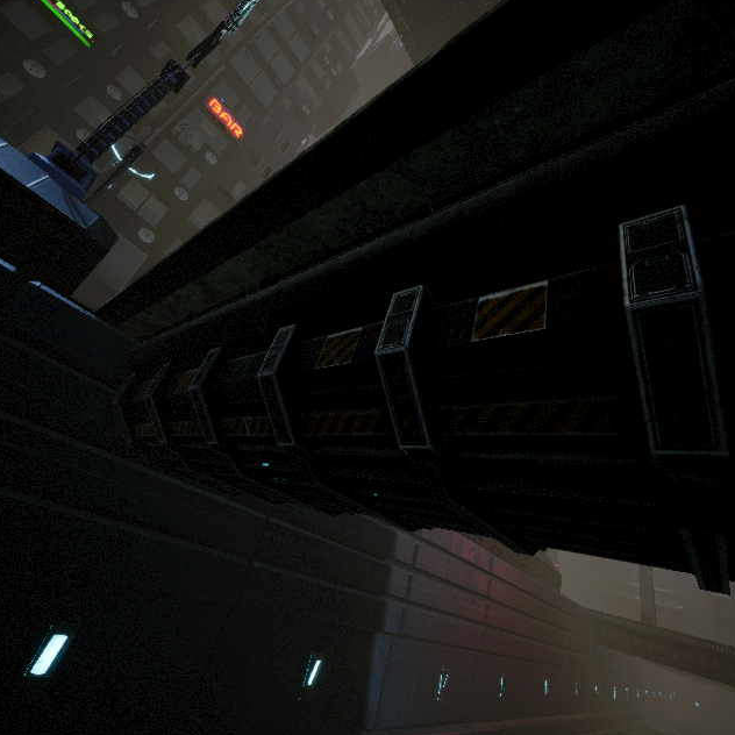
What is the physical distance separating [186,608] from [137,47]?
25.0 metres

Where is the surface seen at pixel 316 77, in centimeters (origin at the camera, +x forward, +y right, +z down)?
(2876, -394, -2248)

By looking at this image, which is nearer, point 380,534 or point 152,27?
point 380,534

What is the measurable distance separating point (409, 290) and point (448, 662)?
15.6 m

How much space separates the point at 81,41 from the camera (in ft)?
50.5

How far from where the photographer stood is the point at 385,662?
35.7 ft

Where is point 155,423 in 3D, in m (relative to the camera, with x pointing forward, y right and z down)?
(4.94, -2.83, 0.75)

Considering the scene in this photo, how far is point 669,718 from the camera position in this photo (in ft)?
168

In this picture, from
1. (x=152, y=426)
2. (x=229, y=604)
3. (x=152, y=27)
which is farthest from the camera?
(x=152, y=27)

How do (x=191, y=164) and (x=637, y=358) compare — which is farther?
(x=191, y=164)

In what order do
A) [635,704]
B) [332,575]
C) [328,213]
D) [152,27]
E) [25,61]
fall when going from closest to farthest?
[328,213] → [332,575] → [25,61] → [152,27] → [635,704]

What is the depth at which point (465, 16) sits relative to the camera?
21.5m

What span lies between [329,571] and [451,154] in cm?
967

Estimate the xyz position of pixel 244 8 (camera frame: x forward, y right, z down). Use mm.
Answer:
(10309, -3420, -9978)

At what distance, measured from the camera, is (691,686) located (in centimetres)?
6060

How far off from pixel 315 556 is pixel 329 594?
1.12m

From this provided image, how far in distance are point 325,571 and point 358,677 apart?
3.40 metres

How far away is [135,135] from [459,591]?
2508 centimetres

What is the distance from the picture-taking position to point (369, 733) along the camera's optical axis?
33.8ft

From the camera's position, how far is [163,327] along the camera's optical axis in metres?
6.38

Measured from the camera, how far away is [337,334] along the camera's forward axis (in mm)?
3041

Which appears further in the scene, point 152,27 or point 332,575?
point 152,27

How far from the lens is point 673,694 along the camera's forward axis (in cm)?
5962
